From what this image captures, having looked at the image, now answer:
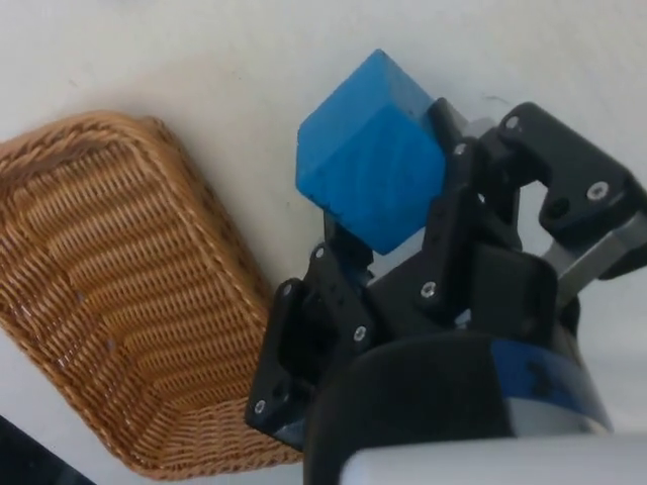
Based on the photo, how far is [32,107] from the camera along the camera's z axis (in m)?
0.396

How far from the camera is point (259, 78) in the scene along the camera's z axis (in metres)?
0.367

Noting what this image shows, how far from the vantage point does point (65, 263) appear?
44.8cm

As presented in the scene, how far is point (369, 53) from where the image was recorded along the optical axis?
35.0cm

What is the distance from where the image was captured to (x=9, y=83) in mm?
388

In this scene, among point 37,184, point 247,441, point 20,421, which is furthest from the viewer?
point 20,421

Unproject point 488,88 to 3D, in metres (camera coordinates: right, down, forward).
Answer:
(0.093, -0.094, 0.354)

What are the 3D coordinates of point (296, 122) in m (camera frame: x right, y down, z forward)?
(-0.018, -0.081, 0.380)

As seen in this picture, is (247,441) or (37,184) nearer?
(37,184)

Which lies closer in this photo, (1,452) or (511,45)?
(511,45)

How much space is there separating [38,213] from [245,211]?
141 mm

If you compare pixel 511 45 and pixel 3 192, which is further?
pixel 3 192

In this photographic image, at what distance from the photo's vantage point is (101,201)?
0.411 m

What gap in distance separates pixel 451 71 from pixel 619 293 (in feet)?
0.653

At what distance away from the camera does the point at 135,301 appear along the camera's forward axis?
1.513 feet

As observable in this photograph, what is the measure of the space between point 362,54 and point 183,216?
13.8 cm

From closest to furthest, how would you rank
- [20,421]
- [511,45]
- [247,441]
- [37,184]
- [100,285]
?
[511,45]
[37,184]
[100,285]
[247,441]
[20,421]

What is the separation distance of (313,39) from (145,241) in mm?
181

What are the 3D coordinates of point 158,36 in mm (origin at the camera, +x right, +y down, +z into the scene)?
(-97, -126, 360)

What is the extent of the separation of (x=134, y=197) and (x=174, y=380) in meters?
0.175

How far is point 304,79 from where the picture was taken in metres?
0.363

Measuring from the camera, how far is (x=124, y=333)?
486 mm

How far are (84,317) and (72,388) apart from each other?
53mm
